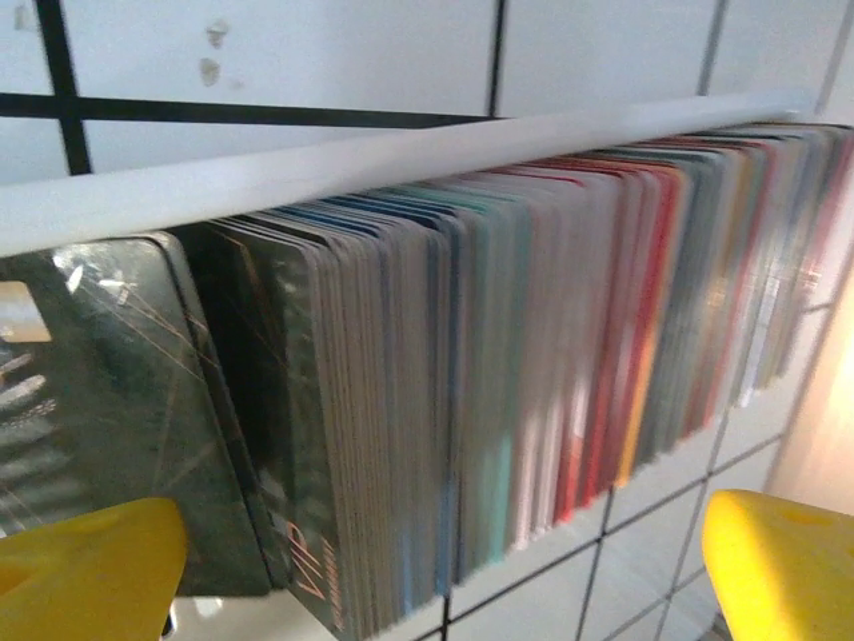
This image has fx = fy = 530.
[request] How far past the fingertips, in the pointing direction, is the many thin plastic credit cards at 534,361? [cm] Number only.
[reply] 2.3
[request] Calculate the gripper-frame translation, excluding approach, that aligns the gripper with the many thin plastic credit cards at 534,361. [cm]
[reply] 1.9 to the right, 1.9 up
